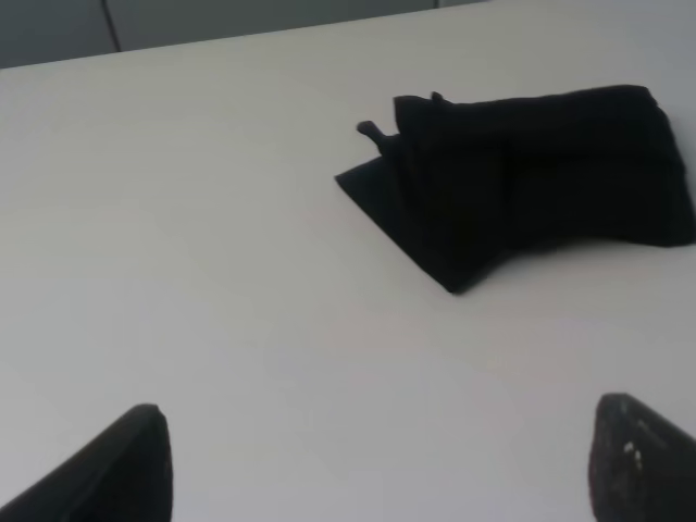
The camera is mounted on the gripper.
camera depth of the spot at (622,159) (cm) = 50.1
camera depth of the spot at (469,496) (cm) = 36.7
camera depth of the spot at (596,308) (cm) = 45.3
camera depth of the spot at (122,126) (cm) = 57.5
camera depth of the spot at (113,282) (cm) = 46.8
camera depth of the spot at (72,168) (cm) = 53.9
